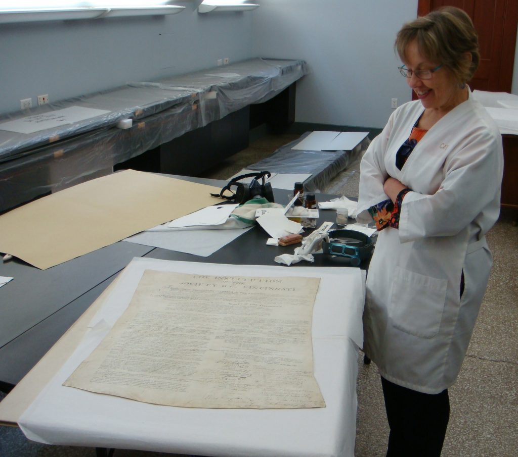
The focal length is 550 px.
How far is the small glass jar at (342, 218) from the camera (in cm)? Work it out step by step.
Opposite edges: (342, 207), (342, 227)
Physical size ≈ 6.3 cm
Apparent size = 227 - 207 = 20 px
Depth = focal length × physical size / apparent size = 550 × 6.3 / 20 = 173.2 cm
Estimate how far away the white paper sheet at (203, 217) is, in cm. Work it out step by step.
Opposite edges: (167, 226), (238, 204)
Physical size ≈ 24.7 cm
Apparent size = √((238 - 167)² + (226 - 204)²) = 74 px
Depth = focal length × physical size / apparent size = 550 × 24.7 / 74 = 183.6 cm
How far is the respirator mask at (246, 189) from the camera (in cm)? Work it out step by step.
Opposite edges: (210, 193), (272, 188)
Physical size ≈ 22.3 cm
Apparent size = √((272 - 210)² + (193 - 188)²) = 62 px
Depth = focal length × physical size / apparent size = 550 × 22.3 / 62 = 197.8 cm
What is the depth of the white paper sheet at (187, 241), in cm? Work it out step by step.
Opposite edges: (123, 240), (237, 237)
Physical size ≈ 35.2 cm
Apparent size = √((237 - 123)² + (240 - 237)²) = 114 px
Depth = focal length × physical size / apparent size = 550 × 35.2 / 114 = 169.8 cm
